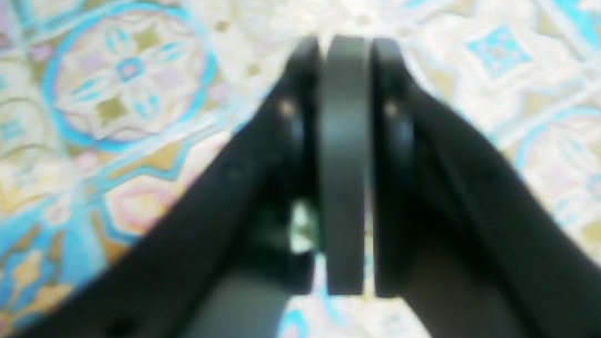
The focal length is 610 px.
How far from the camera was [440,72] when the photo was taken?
1.028 ft

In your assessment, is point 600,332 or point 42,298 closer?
point 600,332

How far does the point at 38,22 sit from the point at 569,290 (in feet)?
1.096

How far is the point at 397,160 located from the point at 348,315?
7.53 inches

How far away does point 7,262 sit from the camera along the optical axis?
29.0 cm

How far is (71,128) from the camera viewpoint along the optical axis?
313mm

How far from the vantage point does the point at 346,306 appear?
272 millimetres

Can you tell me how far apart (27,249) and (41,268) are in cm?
1.2

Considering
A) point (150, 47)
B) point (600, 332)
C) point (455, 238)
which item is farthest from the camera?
point (150, 47)

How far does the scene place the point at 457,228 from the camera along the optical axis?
3.01 inches

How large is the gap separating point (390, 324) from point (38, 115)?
0.200m

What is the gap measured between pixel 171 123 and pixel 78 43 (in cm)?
7.2

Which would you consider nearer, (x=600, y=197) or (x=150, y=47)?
(x=600, y=197)

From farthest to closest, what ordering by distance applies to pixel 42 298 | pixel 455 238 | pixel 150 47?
pixel 150 47, pixel 42 298, pixel 455 238

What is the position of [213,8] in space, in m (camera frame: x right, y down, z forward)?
(-0.047, -0.089, 0.336)

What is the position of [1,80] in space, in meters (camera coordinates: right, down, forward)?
(-0.152, -0.046, 0.324)

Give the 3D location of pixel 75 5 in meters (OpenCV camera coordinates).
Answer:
(-0.123, -0.091, 0.340)

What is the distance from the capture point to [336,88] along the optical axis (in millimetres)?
99

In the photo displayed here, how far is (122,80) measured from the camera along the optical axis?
32.1cm

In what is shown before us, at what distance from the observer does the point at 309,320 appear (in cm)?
27.1

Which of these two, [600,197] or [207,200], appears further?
[600,197]

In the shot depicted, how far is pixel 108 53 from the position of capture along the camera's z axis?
327mm
